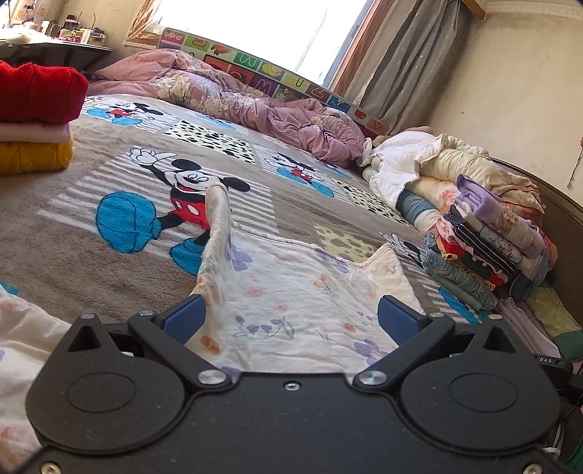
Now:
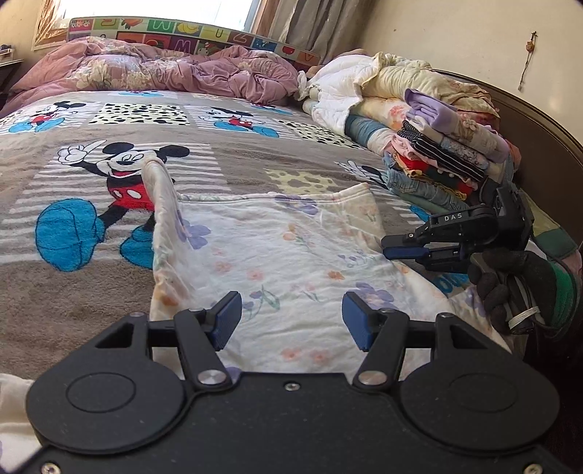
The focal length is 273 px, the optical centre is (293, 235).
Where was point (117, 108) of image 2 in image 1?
[191, 127]
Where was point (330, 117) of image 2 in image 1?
[385, 189]
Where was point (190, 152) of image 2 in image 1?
[250, 189]
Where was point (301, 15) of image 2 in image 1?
[378, 83]
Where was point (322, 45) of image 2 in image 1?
[393, 116]
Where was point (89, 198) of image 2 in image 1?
[152, 199]
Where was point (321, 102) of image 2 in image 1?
[380, 172]
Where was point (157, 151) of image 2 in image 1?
[220, 179]
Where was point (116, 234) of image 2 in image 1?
[170, 237]
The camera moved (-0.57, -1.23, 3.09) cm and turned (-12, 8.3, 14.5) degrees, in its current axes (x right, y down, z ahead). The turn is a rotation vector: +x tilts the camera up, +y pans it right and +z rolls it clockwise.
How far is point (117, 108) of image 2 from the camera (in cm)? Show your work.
Match in image 1: (191, 127)
Lens distortion: too large to triangulate
Estimated depth ~ 63.2 cm
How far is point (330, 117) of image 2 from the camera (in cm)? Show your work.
Match in image 1: (385, 189)
Lens distortion: too large to triangulate
Estimated depth ~ 106.0 cm
